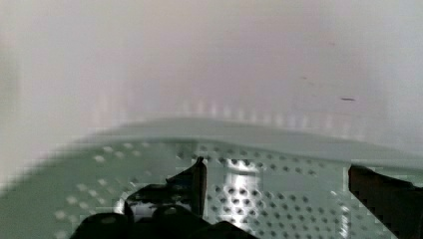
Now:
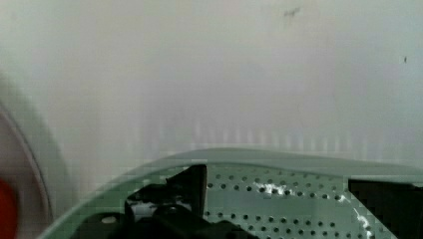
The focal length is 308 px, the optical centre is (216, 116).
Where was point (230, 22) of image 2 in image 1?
out of view
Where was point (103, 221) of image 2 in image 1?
on the gripper
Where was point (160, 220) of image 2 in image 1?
on the gripper
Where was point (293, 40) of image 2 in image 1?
out of view
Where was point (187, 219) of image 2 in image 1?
on the gripper
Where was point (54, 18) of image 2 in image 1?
out of view
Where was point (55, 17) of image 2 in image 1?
out of view
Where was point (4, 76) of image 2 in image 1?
out of view
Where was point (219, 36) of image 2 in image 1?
out of view
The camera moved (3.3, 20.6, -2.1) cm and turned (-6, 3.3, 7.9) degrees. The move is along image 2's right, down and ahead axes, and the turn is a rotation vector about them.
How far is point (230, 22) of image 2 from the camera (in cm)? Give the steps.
Same point in image 1: out of view, so can't triangulate
Estimated depth ≈ 18.4 cm
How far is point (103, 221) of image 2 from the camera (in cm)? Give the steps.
Same point in image 1: it moves with the camera, so can't triangulate
Estimated depth ≈ 9.4 cm
